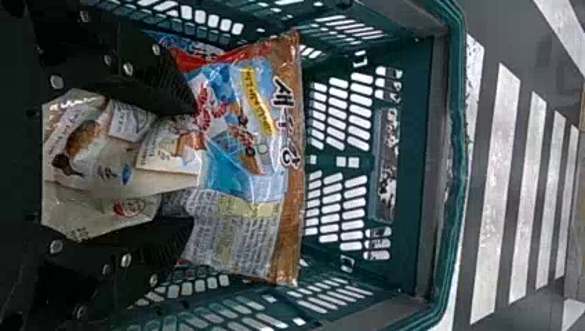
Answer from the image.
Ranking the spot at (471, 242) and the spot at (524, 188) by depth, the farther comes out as the spot at (524, 188).
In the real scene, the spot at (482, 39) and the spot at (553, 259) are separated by 360 cm, point to point.
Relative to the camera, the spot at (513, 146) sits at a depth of 286 cm.
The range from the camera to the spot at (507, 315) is 291 cm.
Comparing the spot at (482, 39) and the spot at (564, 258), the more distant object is the spot at (564, 258).
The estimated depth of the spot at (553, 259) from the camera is 408 cm.
